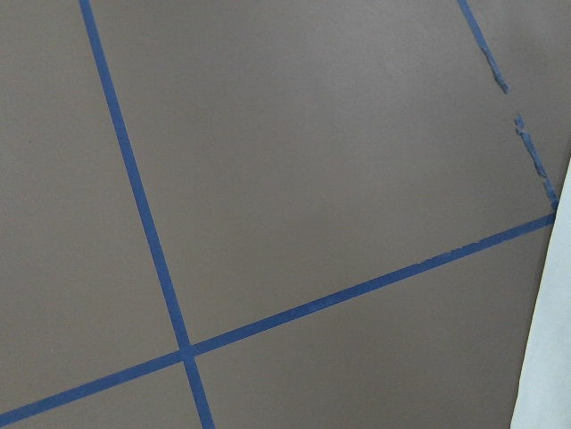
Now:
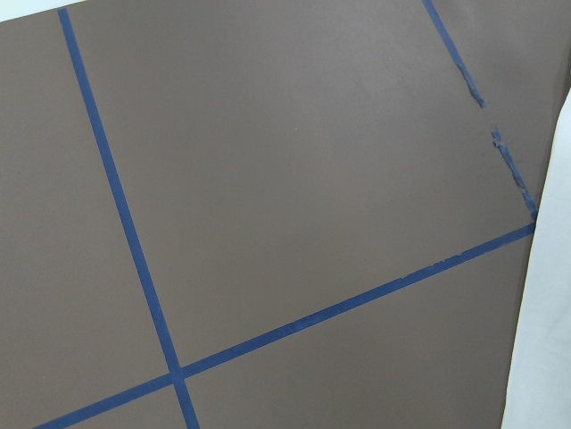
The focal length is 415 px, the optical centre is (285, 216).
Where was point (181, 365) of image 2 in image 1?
[192, 342]
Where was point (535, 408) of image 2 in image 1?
[548, 400]
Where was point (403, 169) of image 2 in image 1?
[423, 153]
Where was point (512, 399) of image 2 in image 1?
[525, 389]
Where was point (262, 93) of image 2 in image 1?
[281, 69]
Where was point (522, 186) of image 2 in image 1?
[543, 175]
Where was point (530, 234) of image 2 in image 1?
[550, 224]
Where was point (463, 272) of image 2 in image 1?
[480, 260]
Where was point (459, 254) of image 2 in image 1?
[477, 241]
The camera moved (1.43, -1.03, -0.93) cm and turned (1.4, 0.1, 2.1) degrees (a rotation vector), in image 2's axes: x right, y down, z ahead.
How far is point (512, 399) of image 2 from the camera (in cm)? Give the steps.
Match in image 1: (525, 389)
Lens distortion: small
Corrected for the turn = (525, 389) rotated by (-1.4, -0.1, -2.1) degrees = (533, 392)
Shift in x = 533 - 512 = 21 px
Pixels from centre = 533 - 285 = 248 px
Depth = (focal length · move right - pixels from centre · move ahead) / shift = (415 · 1.43 - 248 · (-0.93)) / 21 = (593.45 - (-230.64)) / 21 = 824.09 / 21 = 39.2 cm
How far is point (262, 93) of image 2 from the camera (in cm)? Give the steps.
Match in image 1: (281, 69)
Lens distortion: small
Corrected for the turn = (281, 69) rotated by (-1.4, -0.1, -2.1) degrees = (275, 81)
Shift in x = 275 - 262 = 13 px
Pixels from centre = 275 - 285 = -10 px
Depth = (focal length · move right - pixels from centre · move ahead) / shift = (415 · 1.43 - (-10) · (-0.93)) / 13 = (593.45 - 9.3) / 13 = 584.15 / 13 = 44.9 cm
